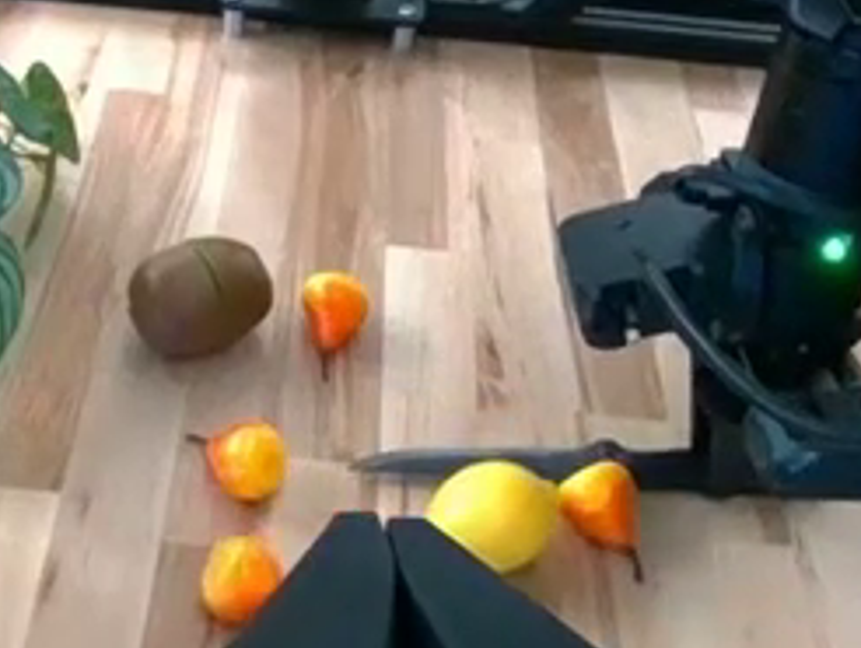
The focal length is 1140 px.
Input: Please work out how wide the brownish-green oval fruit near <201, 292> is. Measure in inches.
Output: 2.5 inches
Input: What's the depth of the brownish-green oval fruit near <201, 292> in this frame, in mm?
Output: 503 millimeters
